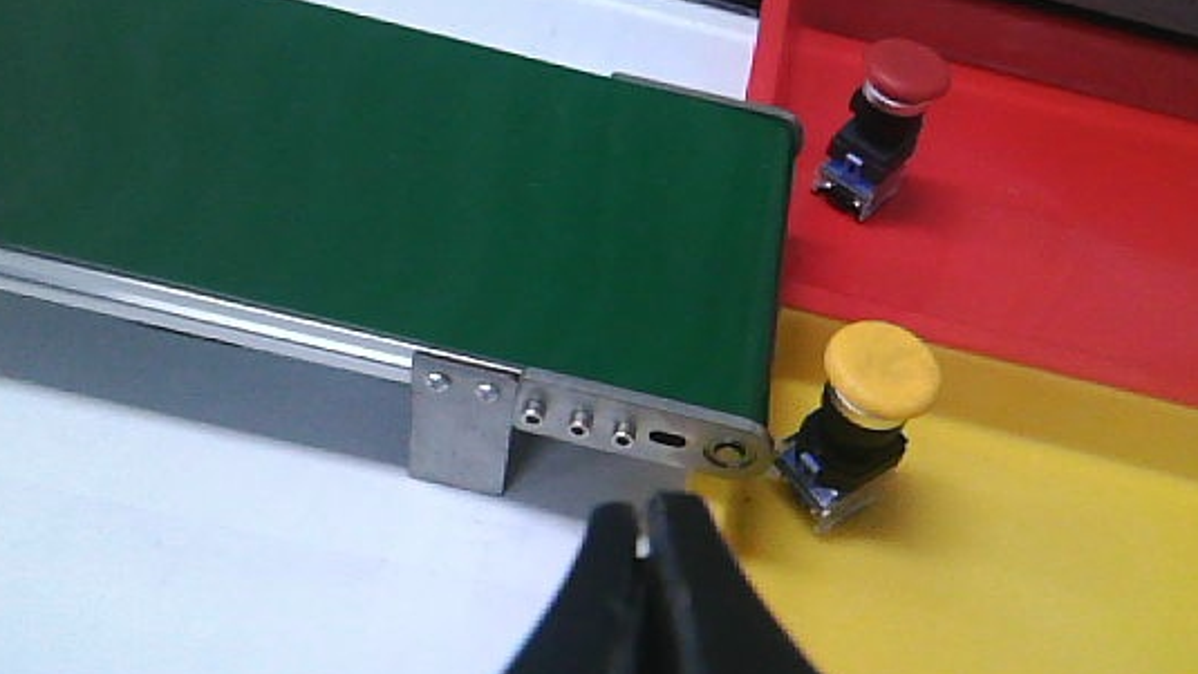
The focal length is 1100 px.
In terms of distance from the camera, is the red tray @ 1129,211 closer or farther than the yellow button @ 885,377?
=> Farther
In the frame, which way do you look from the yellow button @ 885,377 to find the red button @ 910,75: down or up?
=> Up
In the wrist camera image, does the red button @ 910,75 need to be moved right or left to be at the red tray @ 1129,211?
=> Right
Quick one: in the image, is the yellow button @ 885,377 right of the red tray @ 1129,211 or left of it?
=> Left
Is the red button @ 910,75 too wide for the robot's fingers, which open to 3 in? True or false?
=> False
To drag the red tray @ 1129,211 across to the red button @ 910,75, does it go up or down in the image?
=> Up
